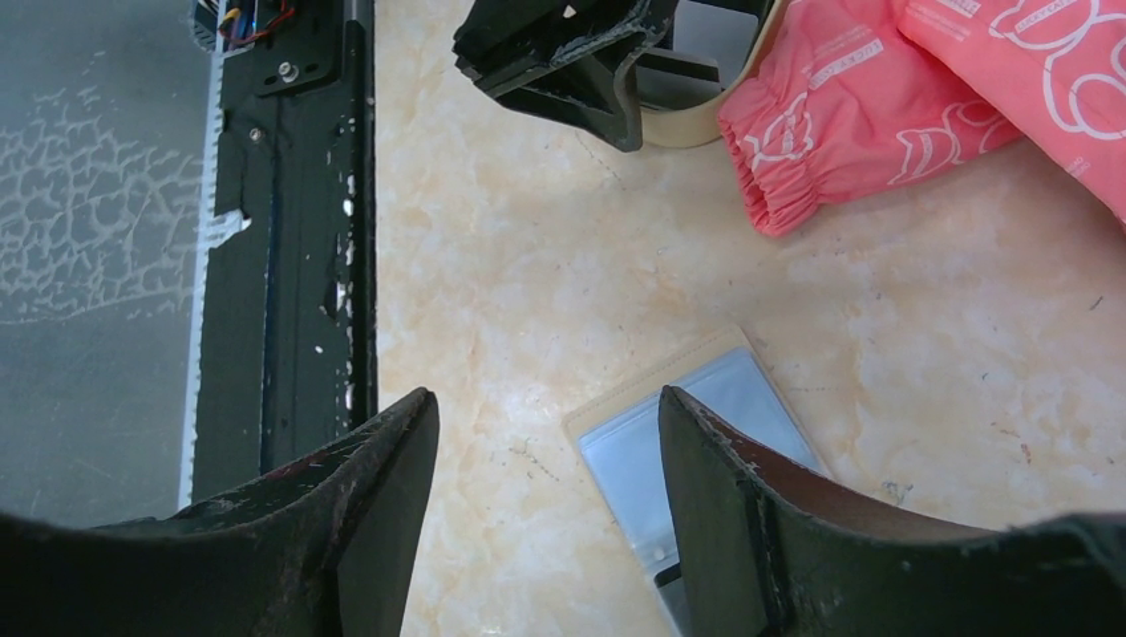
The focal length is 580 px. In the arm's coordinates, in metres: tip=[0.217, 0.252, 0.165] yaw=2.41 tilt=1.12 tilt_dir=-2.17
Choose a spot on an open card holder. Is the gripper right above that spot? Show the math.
Open card holder: pixel (750, 397)
Spot straight below the gripper: (629, 429)
Offset right in the picture ≈ 0.057 m
Offset up in the picture ≈ 0.014 m
Picture right, in the arm's axes = (cos(yaw), sin(yaw)) = (cos(2.41), sin(2.41)) = (-0.744, 0.668)
Picture up, in the arm's axes = (-sin(yaw), cos(yaw)) = (-0.668, -0.744)
Move = offset right × picture right + offset up × picture up = 0.057 × (-0.744, 0.668) + 0.014 × (-0.668, -0.744) = (-0.052, 0.028) m
New position = tip + move = (0.217, 0.252) + (-0.052, 0.028) = (0.165, 0.280) m
Distance to move = √((-0.052)² + 0.028²) = 0.059 m
Lined up (within 0.02 m)? 0.059 ≥ 0.02, so no
